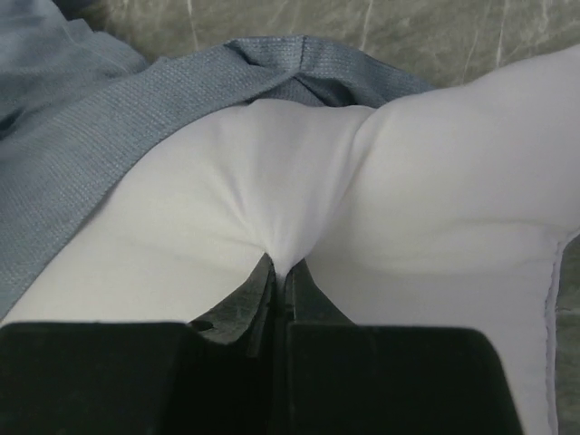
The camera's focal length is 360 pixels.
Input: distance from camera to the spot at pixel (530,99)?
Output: Looks like 0.173 m.
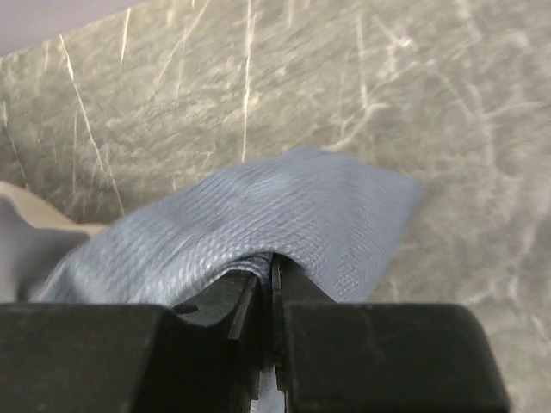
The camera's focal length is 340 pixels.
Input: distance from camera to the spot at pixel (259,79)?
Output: Looks like 0.340 m.
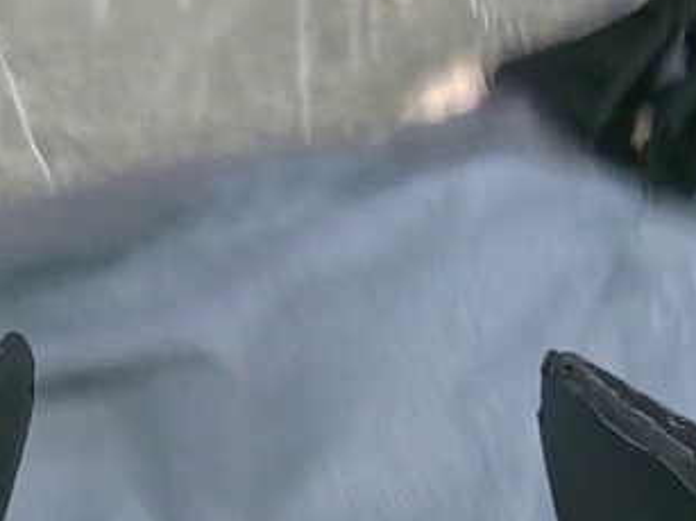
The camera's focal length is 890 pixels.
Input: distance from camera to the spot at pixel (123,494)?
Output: Looks like 0.284 m.
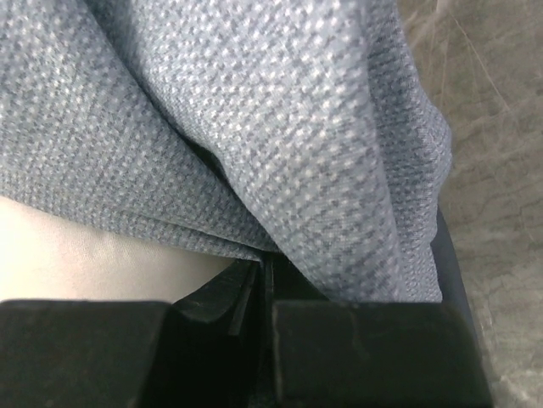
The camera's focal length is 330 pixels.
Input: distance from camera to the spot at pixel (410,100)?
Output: Looks like 0.099 m.
